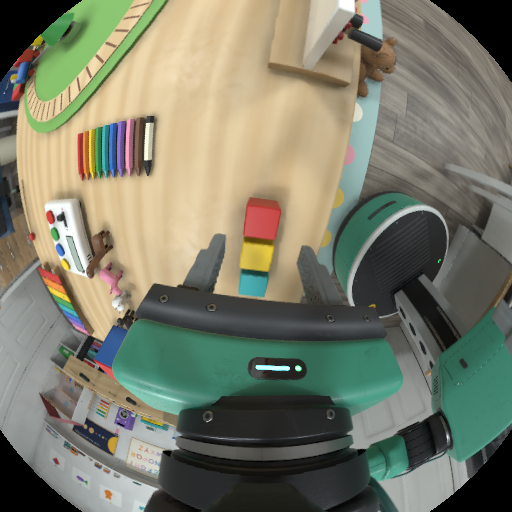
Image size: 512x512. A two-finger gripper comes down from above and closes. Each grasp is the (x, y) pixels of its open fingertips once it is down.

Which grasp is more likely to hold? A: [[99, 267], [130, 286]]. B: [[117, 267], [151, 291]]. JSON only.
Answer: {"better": "A", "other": "misses"}

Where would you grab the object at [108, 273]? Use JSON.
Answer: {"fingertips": [[99, 265], [130, 288]]}

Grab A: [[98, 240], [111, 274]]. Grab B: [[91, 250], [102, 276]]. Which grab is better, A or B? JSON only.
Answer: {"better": "B", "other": "misses"}

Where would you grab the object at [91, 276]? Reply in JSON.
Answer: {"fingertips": [[87, 256], [103, 261]]}

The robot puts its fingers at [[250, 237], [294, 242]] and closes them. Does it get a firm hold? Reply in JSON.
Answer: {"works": false, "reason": "slips"}

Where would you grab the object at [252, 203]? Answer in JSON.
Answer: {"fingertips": [[237, 211], [285, 218]]}

